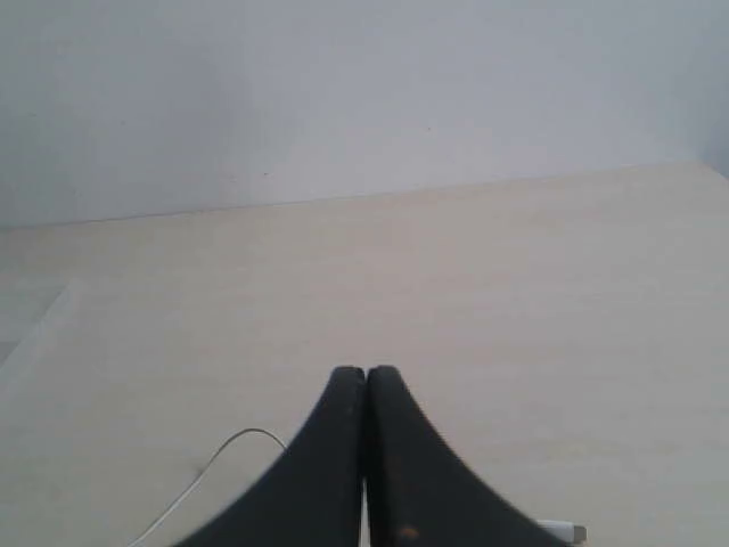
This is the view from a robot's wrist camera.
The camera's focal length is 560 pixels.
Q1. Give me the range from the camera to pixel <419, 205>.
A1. 26.9 in

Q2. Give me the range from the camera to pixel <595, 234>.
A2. 22.9 in

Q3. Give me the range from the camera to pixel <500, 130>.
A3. 26.6 in

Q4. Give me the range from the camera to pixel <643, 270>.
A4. 20.3 in

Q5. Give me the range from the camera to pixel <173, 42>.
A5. 24.7 in

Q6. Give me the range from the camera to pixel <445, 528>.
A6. 2.5 in

